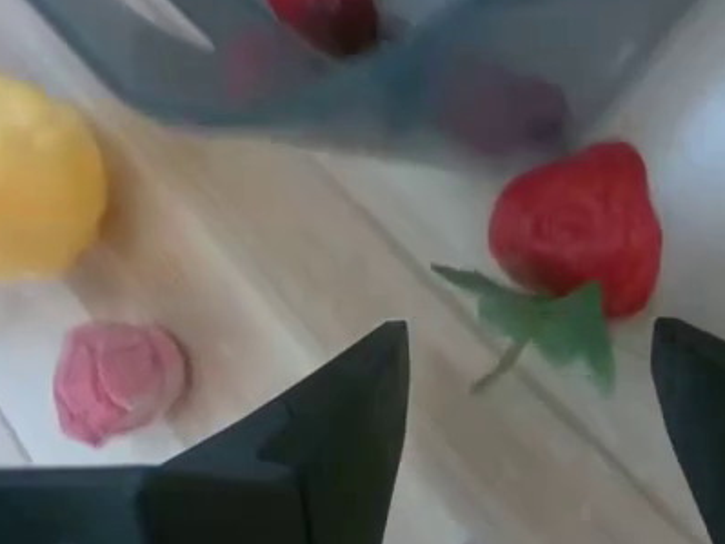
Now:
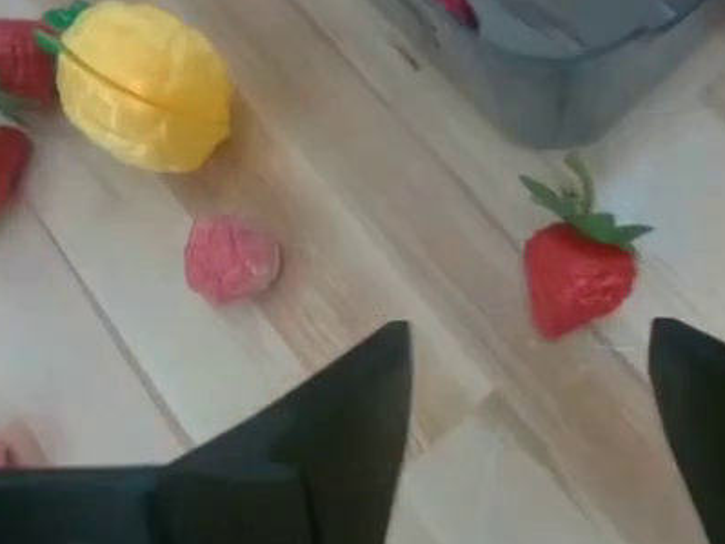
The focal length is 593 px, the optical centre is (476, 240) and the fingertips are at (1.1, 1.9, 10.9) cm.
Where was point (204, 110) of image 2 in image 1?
[38, 198]
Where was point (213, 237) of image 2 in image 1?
[72, 367]
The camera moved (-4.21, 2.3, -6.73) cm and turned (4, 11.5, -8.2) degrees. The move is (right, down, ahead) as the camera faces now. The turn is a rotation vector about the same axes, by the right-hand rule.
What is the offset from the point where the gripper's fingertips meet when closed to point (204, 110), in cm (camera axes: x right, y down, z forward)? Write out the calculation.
Same point in image 1: (38, 198)
Lens distortion: small
Corrected for the turn = (38, 198) rotated by (-4, -11.5, 8.2) degrees = (-166, 152)
Disparity in x = -166 - 204 = -370 px
Pixels from centre = -166 - 476 = -642 px
Depth = (focal length · move right - pixels from centre · move ahead) / disparity = (593 · (-4.21) - (-642) · (-6.73)) / (-370) = (-2496.53 - 4320.66) / (-370) = -6817.19 / (-370) = 18.4 cm
Right of the camera = (x - centre x) · depth / focal length = (204 - 476) · 18.4 / 593 = -8.4 cm
Down from the camera = (y - centre y) · depth / focal length = (110 - 240) · 18.4 / 593 = -4.0 cm
From the fingertips = (right, down, depth) - fingertips = (-8.4, -4.0, 18.4) - (1.1, 1.9, 10.9) = (-9.5, -5.9, 7.5) cm
Between the fingers? no
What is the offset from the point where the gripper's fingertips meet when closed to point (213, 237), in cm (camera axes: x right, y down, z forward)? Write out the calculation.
Same point in image 1: (72, 367)
Lens distortion: small
Corrected for the turn = (72, 367) rotated by (-4, -11.5, 8.2) degrees = (-164, 358)
Disparity in x = -164 - 213 = -377 px
Pixels from centre = -164 - 476 = -640 px
Depth = (focal length · move right - pixels from centre · move ahead) / disparity = (593 · (-4.21) - (-640) · (-6.73)) / (-377) = (-2496.53 - 4307.2) / (-377) = -6803.73 / (-377) = 18.0 cm
Right of the camera = (x - centre x) · depth / focal length = (213 - 476) · 18.0 / 593 = -8.0 cm
Down from the camera = (y - centre y) · depth / focal length = (237 - 240) · 18.0 / 593 = -0.1 cm
From the fingertips = (right, down, depth) - fingertips = (-8.0, -0.1, 18.0) - (1.1, 1.9, 10.9) = (-9.1, -2.0, 7.1) cm
Between the fingers? no
